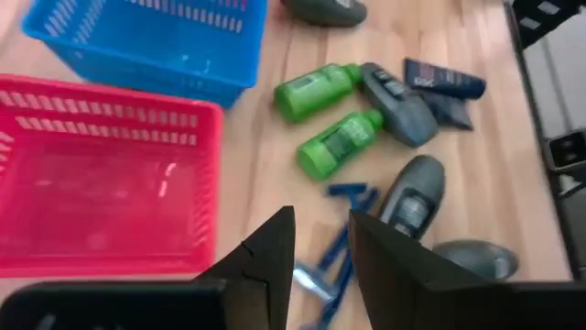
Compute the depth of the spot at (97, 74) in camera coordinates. Approximately 22.6 centimetres.
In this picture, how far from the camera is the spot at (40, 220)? Approximately 19.3 centimetres.
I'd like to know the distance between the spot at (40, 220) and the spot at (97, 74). Approximately 11.2 centimetres.
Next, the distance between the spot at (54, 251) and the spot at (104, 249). Approximately 2.8 centimetres.
